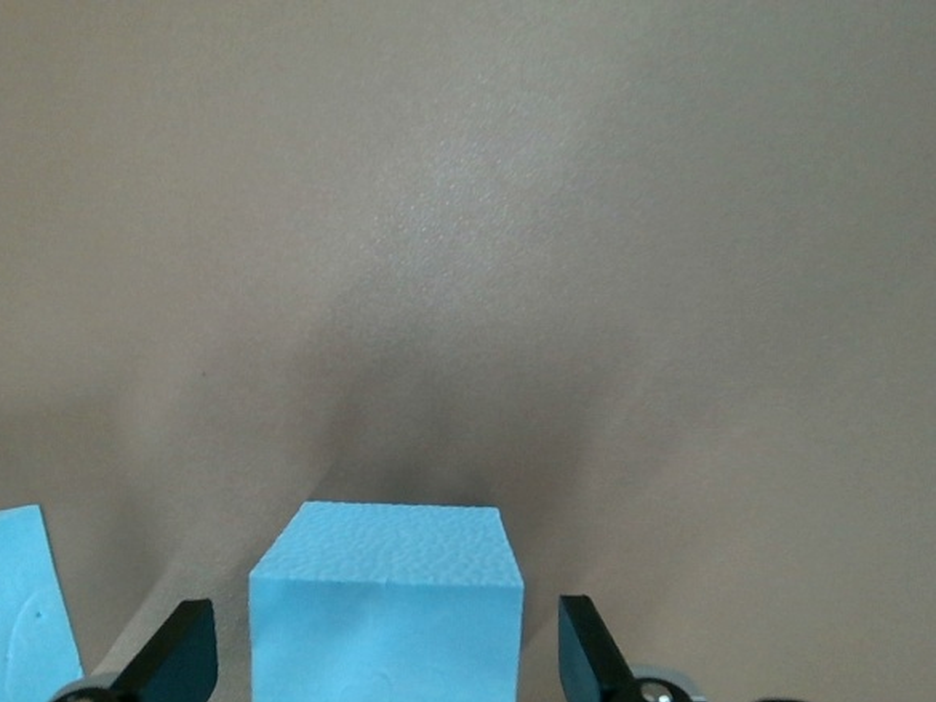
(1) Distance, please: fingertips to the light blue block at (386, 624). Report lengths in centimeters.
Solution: Around 3.1 centimetres.
